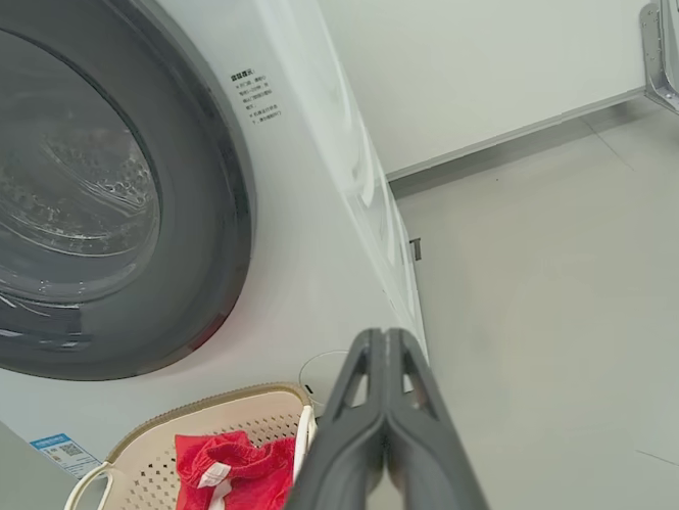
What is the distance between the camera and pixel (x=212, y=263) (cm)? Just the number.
51.0
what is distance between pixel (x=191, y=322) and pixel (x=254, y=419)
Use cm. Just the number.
16.7
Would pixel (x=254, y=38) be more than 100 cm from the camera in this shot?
No
